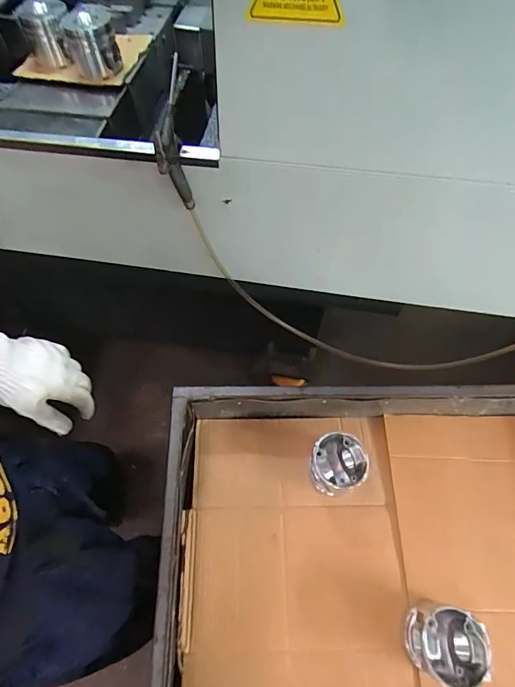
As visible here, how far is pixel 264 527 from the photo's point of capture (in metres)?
0.70

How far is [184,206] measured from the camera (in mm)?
697

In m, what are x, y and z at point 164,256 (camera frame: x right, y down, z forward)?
(-0.186, -0.176, 0.818)

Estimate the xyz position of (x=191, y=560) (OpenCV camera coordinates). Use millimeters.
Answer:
(-111, 365, 684)

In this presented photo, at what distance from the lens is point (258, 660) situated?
0.62m

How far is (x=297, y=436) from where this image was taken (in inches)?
30.36

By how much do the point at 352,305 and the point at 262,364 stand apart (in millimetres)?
661

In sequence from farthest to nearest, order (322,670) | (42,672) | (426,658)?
(322,670), (426,658), (42,672)

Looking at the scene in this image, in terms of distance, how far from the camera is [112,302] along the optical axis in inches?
56.20

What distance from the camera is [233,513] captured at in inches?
27.90

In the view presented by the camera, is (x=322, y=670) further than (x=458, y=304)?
No

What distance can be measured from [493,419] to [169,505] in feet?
1.96

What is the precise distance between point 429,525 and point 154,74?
3.857 feet

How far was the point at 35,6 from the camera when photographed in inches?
31.19

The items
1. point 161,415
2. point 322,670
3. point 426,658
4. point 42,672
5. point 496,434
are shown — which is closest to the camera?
point 42,672

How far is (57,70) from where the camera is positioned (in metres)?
0.83

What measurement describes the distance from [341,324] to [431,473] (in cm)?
36.4

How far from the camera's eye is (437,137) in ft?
2.26

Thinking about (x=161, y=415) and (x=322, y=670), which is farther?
(x=161, y=415)

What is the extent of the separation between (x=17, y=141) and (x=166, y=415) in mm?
979

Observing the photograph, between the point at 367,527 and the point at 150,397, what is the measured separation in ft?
3.21

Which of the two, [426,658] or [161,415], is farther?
[161,415]

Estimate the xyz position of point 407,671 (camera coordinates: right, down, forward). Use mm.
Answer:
(221, 484, 601)
